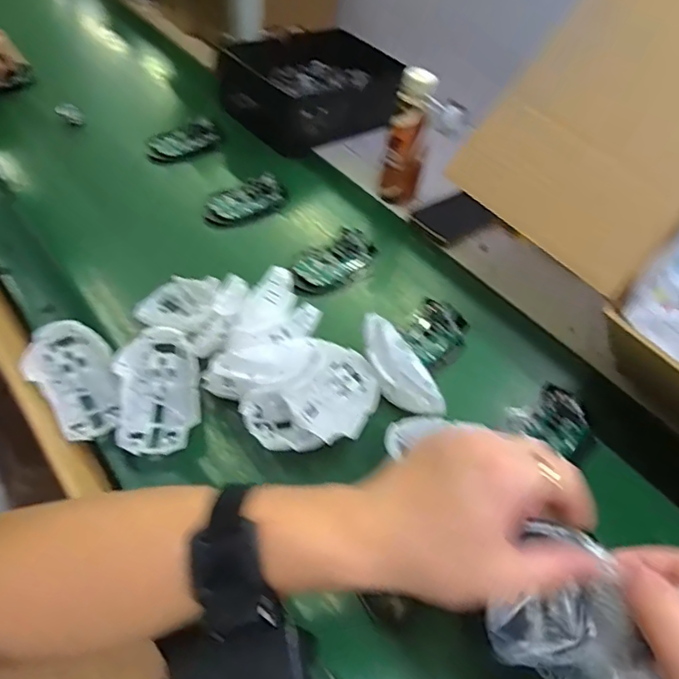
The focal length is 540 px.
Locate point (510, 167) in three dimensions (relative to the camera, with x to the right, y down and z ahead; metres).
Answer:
(0.142, -0.144, 0.455)

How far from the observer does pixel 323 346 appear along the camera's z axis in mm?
490

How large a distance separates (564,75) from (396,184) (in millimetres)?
291

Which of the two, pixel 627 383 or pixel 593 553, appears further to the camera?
pixel 627 383

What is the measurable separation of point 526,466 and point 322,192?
0.669 meters

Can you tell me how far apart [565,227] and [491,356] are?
326mm

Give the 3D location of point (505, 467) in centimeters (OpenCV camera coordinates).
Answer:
(8.2, 6.3, 26.9)

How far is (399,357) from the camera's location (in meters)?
0.481

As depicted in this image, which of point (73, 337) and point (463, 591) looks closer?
point (463, 591)

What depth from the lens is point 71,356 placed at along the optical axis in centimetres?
49.1

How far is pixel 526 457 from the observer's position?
0.275 metres

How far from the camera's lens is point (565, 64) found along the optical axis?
0.434m

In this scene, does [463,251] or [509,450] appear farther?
[463,251]

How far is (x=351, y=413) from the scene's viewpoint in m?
0.478

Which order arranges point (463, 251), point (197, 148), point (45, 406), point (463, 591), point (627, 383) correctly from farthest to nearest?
point (197, 148)
point (463, 251)
point (627, 383)
point (45, 406)
point (463, 591)

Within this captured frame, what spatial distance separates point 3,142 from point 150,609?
88.1cm

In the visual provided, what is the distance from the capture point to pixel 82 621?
259 mm

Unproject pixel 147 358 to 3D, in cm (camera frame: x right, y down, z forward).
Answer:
(-17.3, 1.7, 49.2)

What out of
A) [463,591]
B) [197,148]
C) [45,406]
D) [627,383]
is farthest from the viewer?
[197,148]

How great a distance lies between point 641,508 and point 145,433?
446mm

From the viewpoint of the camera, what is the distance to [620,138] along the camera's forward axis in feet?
1.411

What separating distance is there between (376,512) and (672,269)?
366 mm

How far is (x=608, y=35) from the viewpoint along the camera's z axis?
42.0 centimetres
